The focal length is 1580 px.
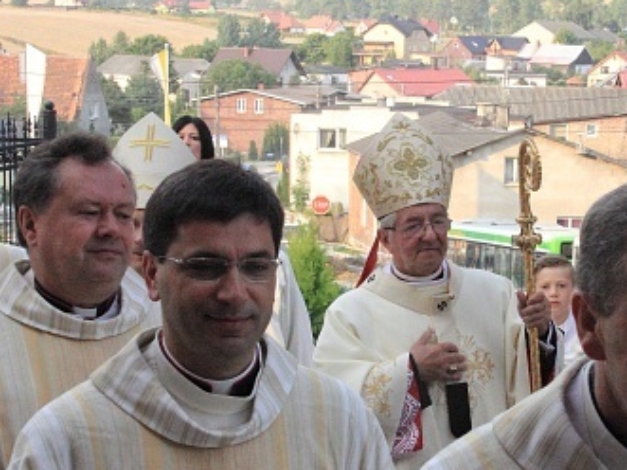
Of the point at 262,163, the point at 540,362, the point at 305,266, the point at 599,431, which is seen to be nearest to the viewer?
the point at 599,431

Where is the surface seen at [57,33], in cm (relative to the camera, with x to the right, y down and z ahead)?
(-1287, -1017, 8127)

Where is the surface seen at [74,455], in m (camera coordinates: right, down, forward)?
(-0.48, 0.45, 3.23)

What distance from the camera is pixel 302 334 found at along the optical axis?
6.08m

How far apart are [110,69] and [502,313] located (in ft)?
169

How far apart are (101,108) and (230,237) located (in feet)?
111

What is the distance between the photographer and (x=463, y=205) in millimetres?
29167

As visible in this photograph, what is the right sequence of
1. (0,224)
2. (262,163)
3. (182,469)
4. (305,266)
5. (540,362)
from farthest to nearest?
1. (262,163)
2. (305,266)
3. (0,224)
4. (540,362)
5. (182,469)

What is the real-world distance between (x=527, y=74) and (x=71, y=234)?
241 feet

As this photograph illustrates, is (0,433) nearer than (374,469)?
No

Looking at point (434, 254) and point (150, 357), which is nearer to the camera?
point (150, 357)

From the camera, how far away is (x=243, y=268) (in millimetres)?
3239

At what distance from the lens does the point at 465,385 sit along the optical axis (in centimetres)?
562

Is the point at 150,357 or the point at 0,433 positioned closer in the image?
the point at 150,357

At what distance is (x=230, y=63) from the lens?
52.9m

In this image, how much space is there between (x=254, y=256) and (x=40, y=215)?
127 cm

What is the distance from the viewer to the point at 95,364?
446 centimetres

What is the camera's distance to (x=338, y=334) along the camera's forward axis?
5794mm

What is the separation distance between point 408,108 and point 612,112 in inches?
625

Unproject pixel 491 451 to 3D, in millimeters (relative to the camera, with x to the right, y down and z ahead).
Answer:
(269, 328, 2379)

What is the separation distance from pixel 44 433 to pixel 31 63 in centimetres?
2724

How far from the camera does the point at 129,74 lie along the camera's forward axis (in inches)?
2091

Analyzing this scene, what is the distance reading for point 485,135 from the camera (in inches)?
988
